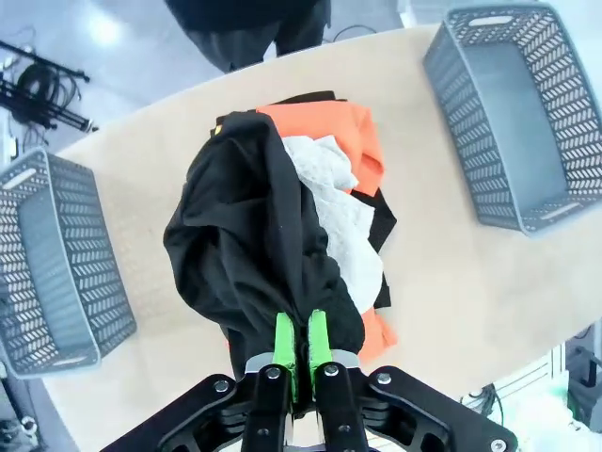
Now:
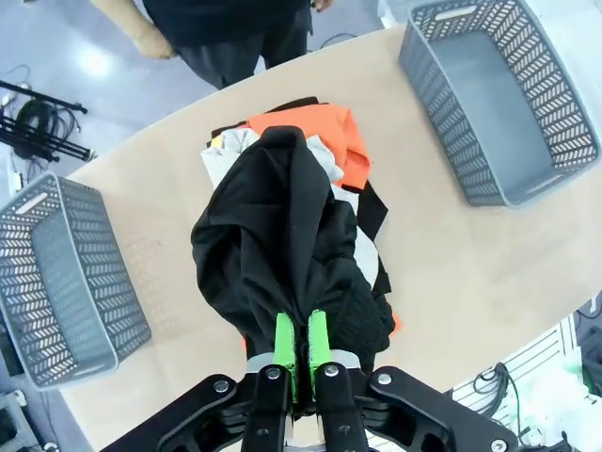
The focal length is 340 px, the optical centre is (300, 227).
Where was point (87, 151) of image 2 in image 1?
[86, 121]
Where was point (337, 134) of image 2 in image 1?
[353, 135]
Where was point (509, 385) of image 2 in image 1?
[495, 403]
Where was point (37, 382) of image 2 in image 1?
[16, 368]
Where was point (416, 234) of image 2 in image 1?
[423, 249]
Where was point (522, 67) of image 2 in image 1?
[549, 86]
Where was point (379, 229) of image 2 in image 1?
[386, 239]
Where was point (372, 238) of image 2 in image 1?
[378, 249]
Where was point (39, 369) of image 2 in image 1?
[18, 355]
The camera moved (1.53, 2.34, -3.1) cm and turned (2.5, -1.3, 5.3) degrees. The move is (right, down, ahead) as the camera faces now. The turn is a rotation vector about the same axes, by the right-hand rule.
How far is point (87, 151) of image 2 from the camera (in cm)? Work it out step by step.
Same point in image 1: (86, 121)
Lens distortion: too large to triangulate
Estimated depth ≈ 132.0 cm
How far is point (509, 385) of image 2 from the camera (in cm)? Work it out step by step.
Same point in image 1: (495, 403)
Lens distortion: too large to triangulate
Estimated depth ≈ 60.9 cm
